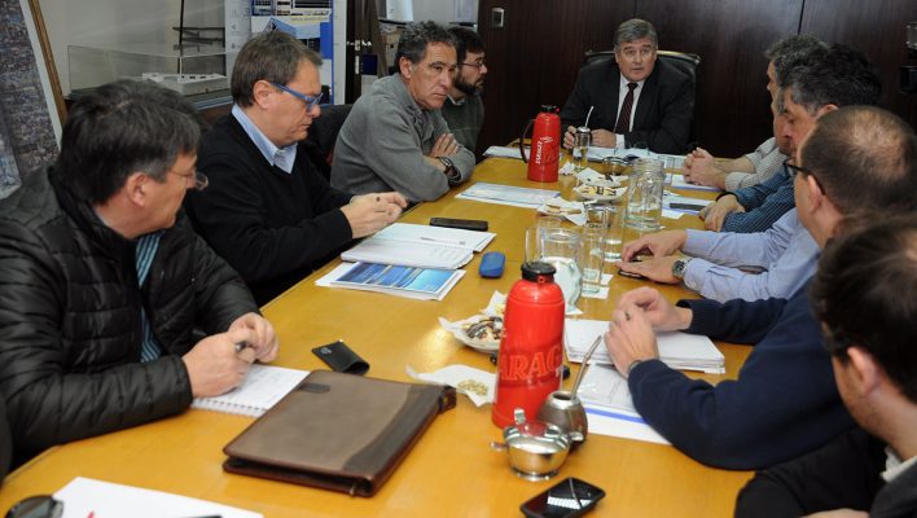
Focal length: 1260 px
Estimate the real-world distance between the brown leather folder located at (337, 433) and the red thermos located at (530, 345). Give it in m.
Somewhere around 0.38 m.

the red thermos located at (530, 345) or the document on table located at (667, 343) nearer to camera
The red thermos is nearer.

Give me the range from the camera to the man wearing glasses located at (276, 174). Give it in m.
Roughly 3.44 m.

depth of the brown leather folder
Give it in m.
I'd say 2.22 m.

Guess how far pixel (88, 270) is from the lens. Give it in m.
2.46 m.

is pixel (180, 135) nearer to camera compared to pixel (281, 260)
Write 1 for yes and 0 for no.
1

